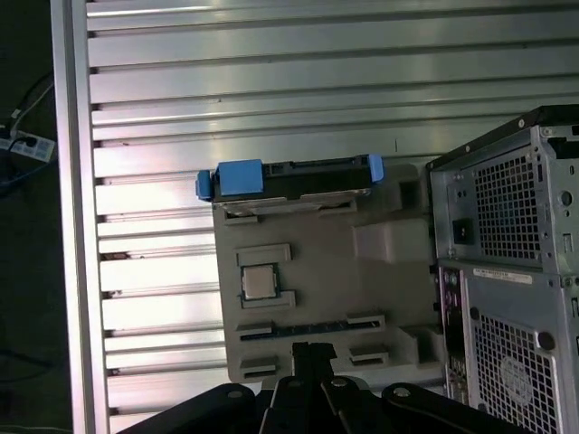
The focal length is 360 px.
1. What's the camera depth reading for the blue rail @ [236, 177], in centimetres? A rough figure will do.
22 cm
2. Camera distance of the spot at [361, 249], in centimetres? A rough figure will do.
35 cm
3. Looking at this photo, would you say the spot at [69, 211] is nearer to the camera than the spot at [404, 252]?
no
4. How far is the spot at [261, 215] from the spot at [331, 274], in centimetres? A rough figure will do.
9 cm
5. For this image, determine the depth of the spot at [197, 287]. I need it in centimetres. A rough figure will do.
37 cm
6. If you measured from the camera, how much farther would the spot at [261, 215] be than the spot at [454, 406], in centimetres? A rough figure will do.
27 cm
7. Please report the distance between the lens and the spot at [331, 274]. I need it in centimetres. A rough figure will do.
37 cm
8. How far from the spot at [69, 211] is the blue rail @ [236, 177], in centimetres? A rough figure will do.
25 cm
